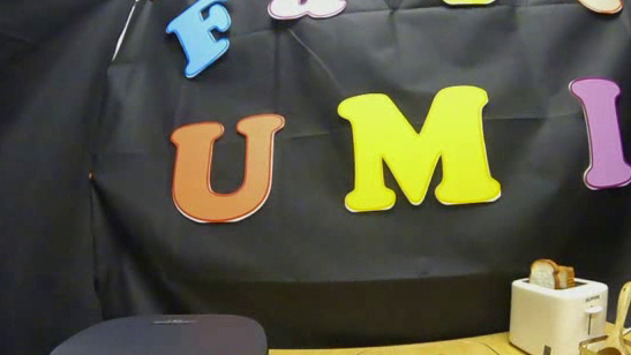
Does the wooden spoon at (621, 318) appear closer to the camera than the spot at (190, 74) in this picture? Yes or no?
yes

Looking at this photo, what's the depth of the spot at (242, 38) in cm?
95.3

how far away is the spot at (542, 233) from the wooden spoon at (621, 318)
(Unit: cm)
33.4

